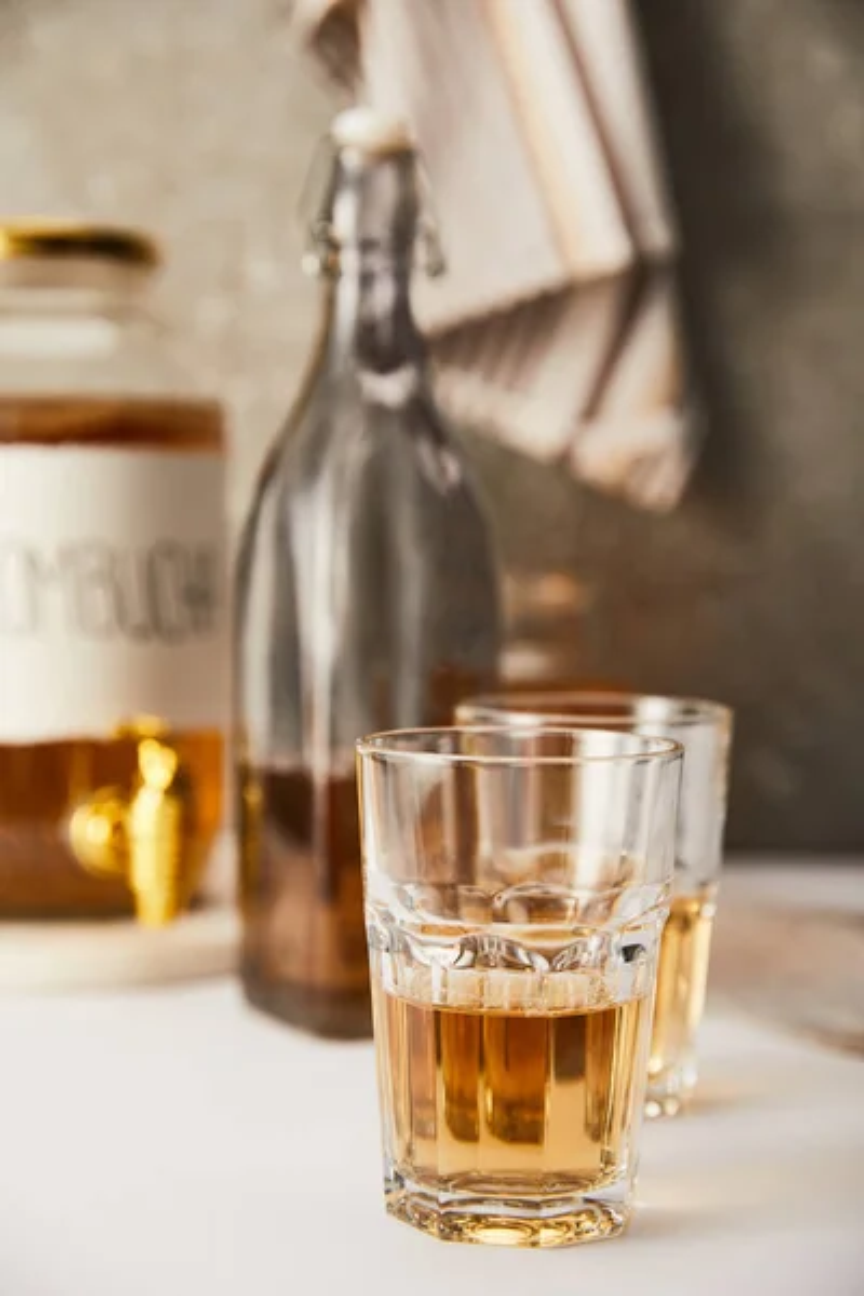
The breadth of the glass of amber liquid @ <515, 973> is about 73 millimetres.
The breadth of the glass bottle @ <348, 590> is about 85 millimetres.
The breadth of the bottle neck @ <372, 262> is about 29 millimetres.
The breadth of the amber liquid @ <508, 1096> is about 66 millimetres.
The breadth of the second drinking glass @ <690, 852> is about 84 millimetres.
Straight-line distance, the amber liquid @ <508, 1096> to the glass of amber liquid @ <515, 973>: 32 millimetres.
A straight line from the bottle neck @ <372, 262> to the glass bottle @ <348, 590> would be 109 millimetres long.
